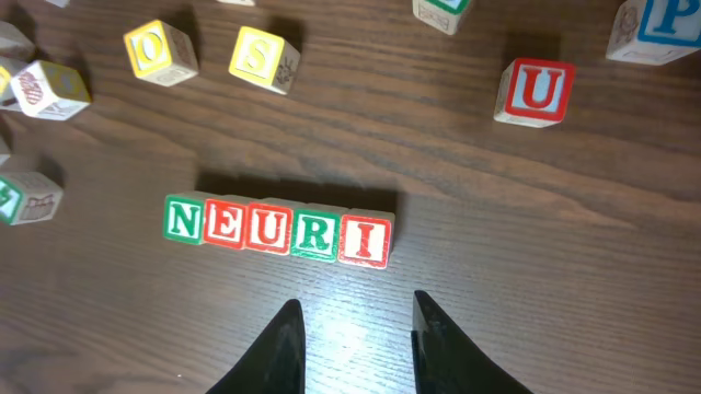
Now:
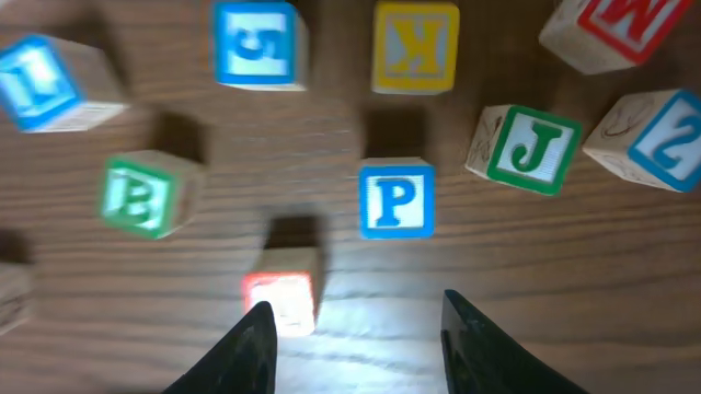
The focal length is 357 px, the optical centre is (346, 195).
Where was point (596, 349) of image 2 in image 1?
out of view
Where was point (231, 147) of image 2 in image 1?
out of view
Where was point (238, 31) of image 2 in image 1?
out of view
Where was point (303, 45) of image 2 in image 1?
out of view
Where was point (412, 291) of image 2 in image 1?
[630, 135]
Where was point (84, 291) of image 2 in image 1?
[335, 82]
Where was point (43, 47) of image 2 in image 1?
out of view
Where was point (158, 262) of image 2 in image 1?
[408, 67]
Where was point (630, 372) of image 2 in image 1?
out of view
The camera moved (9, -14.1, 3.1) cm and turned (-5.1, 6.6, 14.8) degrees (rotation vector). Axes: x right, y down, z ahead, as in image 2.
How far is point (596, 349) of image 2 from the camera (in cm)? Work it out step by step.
Match in image 1: out of view, so can't triangulate
Estimated depth ≈ 18.5 cm
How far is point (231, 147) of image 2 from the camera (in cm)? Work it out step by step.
Match in image 1: out of view, so can't triangulate
Estimated depth ≈ 17.4 cm
